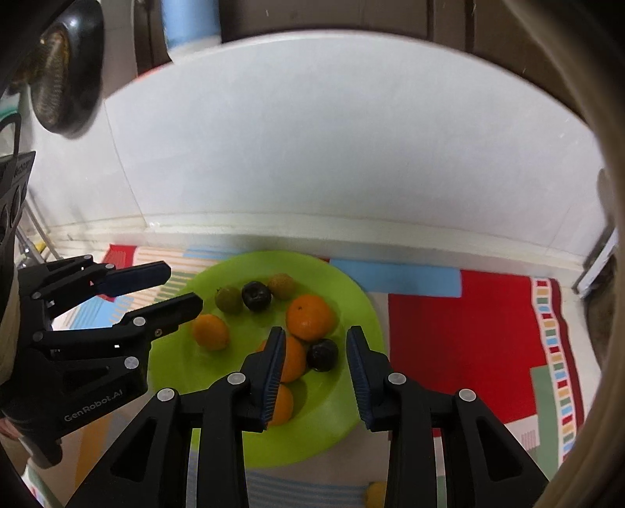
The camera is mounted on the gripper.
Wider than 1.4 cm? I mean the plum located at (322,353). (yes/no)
Yes.

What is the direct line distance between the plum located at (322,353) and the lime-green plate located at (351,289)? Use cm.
7.5

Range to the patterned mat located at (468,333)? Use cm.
20.7

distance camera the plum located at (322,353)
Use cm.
18.0

